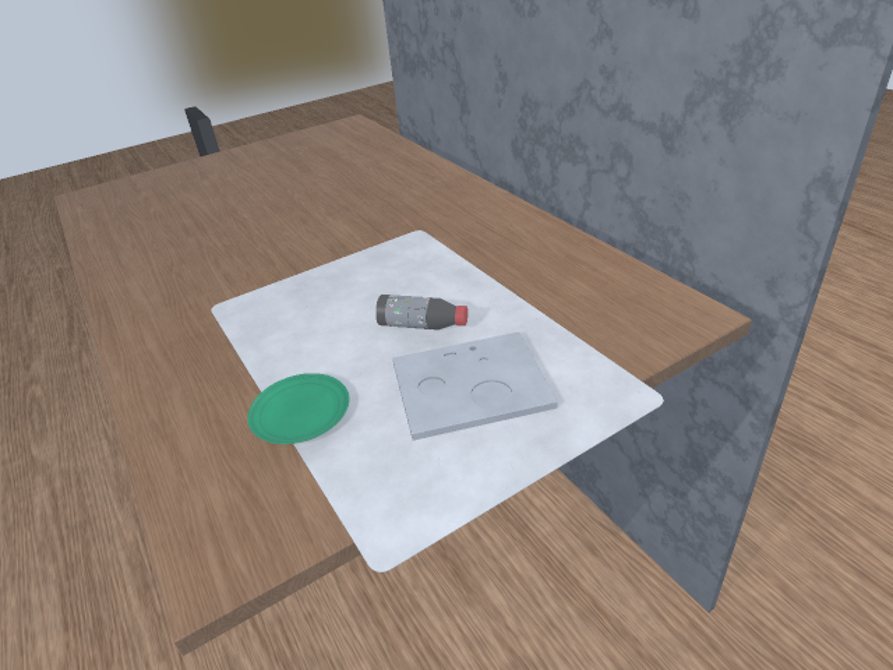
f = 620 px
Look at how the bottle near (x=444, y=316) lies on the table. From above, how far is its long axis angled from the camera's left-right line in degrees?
14
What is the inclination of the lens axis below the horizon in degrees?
37
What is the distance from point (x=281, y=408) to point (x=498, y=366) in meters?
0.30
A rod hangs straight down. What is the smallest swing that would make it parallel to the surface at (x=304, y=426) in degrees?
88
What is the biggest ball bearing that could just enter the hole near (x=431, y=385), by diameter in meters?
0.04
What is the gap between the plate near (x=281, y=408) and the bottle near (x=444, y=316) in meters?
0.12
